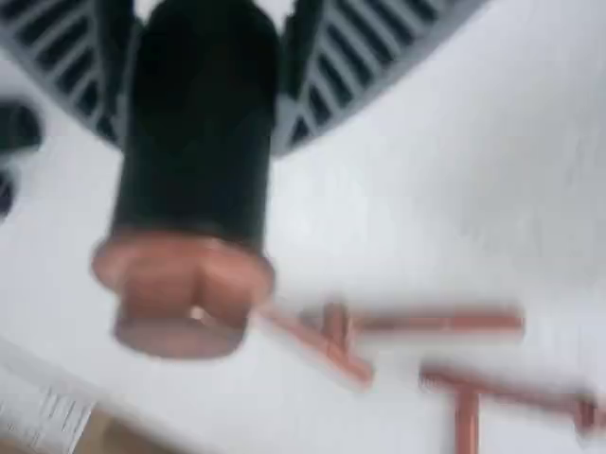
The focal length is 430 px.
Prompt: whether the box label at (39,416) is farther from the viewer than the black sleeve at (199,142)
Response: yes

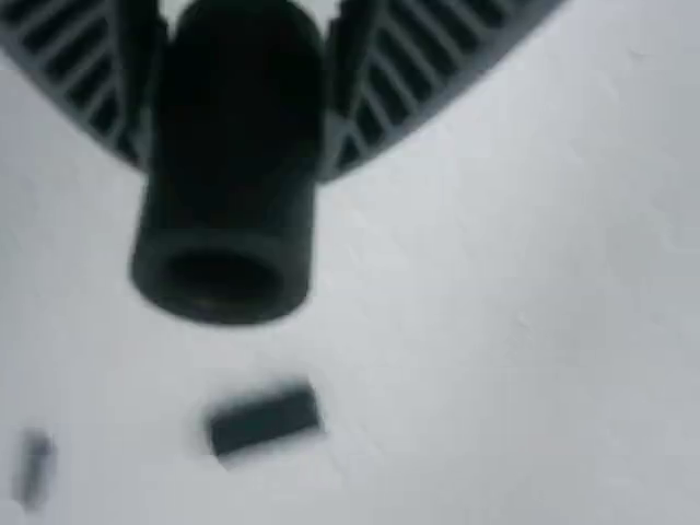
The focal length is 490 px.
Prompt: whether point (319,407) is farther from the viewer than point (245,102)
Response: yes

